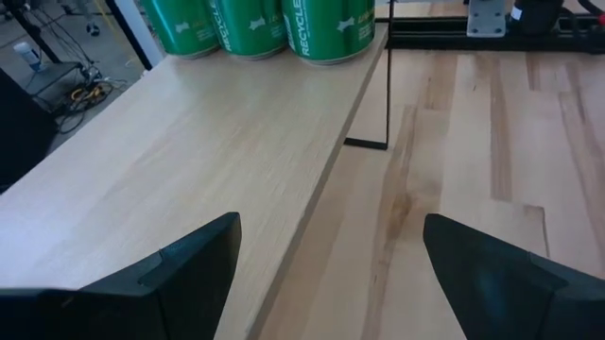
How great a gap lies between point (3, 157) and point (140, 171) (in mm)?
2173

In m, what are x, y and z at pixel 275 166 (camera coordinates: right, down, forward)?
(-0.016, -0.004, 0.168)

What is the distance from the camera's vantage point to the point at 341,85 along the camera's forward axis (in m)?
0.21

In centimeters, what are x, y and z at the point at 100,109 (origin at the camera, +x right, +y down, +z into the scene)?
(-152.2, -47.7, 225.8)

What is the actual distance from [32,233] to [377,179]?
28.4 cm

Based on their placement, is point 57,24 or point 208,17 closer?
point 208,17

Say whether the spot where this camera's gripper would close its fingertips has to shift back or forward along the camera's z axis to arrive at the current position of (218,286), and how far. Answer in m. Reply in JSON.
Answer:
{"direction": "back", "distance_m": 0.023}

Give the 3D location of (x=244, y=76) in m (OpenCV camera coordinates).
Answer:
(-0.047, -0.074, 0.236)

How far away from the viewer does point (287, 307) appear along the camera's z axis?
0.856ft

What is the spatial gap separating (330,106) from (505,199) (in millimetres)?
211

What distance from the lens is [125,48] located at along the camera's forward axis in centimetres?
291.6

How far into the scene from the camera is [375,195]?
1.051ft

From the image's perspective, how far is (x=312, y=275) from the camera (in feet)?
0.90

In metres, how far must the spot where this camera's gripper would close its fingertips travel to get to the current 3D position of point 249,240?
0.05

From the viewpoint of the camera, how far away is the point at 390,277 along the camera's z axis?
0.859ft

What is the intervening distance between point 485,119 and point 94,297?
413mm

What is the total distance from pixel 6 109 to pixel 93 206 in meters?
2.35

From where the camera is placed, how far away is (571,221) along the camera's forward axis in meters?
0.27

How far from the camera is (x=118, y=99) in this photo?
0.25 m

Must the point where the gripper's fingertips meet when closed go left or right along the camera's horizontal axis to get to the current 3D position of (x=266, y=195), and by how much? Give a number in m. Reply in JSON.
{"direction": "left", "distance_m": 0.030}

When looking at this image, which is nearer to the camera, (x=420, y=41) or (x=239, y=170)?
(x=239, y=170)

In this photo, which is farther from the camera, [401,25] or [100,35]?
[100,35]

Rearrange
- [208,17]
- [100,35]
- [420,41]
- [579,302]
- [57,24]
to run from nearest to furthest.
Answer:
[579,302] → [208,17] → [420,41] → [57,24] → [100,35]

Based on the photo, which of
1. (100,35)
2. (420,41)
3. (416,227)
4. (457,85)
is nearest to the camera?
(416,227)

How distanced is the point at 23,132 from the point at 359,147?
2.35 metres

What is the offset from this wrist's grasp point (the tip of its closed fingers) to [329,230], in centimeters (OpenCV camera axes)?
(1.4, 3.8, 19.3)

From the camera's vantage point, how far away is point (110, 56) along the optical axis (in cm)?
286.5
